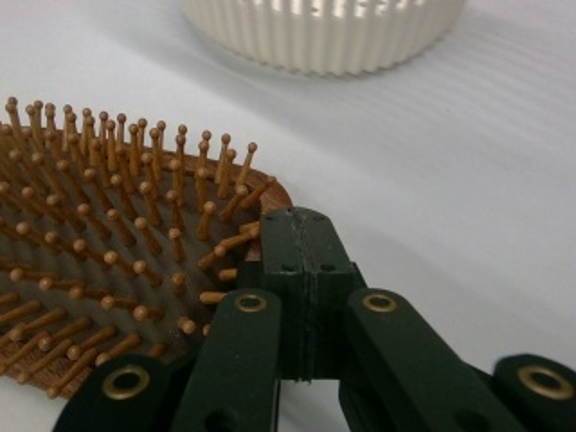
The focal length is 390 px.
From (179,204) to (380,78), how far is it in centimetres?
11.7

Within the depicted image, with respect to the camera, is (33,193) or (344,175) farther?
(344,175)

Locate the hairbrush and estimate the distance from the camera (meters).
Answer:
[58,290], 0.093 meters

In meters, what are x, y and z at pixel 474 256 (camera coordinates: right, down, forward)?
(0.061, 0.013, 0.133)

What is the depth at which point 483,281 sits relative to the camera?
129mm

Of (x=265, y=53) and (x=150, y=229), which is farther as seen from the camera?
(x=265, y=53)

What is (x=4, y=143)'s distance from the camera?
0.353 feet

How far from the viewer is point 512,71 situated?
0.178 metres

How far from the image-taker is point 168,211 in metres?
0.104

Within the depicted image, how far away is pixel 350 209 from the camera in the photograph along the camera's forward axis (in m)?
0.142

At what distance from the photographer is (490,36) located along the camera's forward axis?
19.0cm

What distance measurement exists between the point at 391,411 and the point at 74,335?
0.075 m

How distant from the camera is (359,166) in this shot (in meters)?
0.152

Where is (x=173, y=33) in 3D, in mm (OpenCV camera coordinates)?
(-59, -94, 195)

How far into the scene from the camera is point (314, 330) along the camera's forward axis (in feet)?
0.253

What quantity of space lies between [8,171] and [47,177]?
0.045 feet

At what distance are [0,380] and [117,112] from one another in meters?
0.112

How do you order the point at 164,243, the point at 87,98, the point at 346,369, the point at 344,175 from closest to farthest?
the point at 346,369 < the point at 164,243 < the point at 344,175 < the point at 87,98
